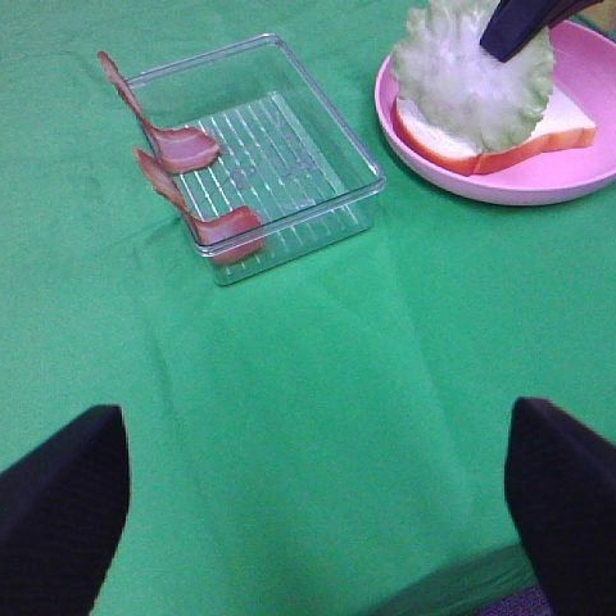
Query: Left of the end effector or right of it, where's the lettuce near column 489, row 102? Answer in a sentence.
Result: The side of the gripper that the lettuce near column 489, row 102 is on is the right.
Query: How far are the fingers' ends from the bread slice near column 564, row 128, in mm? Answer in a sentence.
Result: The separation between the fingertips and the bread slice near column 564, row 128 measures 421 millimeters.
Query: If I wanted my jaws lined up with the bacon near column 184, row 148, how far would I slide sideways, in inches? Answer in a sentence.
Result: The left/right displacement of the bacon near column 184, row 148 relative to the tool tip is 3.8 inches to the left.
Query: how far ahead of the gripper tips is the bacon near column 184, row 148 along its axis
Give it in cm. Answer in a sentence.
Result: The along-axis distance from the fingertips to the bacon near column 184, row 148 works out to 40.4 centimeters.
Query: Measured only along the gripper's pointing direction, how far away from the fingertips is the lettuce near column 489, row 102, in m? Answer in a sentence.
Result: Projected onto the approach axis, the distance from the fingertips to the lettuce near column 489, row 102 comes to 0.356 meters.
